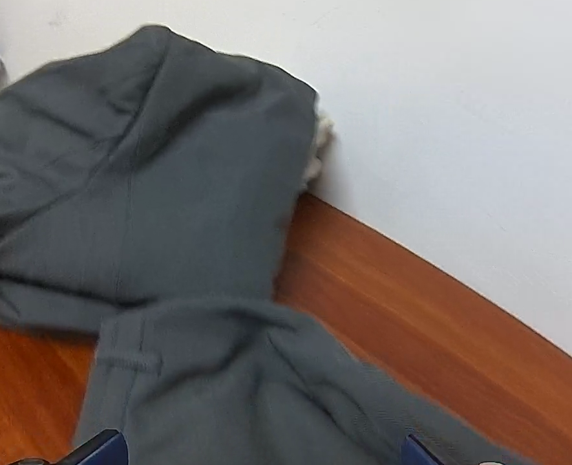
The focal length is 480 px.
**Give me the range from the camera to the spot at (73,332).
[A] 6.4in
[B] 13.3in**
B

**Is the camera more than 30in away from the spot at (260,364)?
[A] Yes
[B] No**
B

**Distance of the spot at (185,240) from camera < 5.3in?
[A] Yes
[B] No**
B

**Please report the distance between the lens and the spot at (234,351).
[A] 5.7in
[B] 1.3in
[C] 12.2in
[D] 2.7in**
C

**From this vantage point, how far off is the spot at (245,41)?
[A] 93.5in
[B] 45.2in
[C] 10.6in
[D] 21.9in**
D

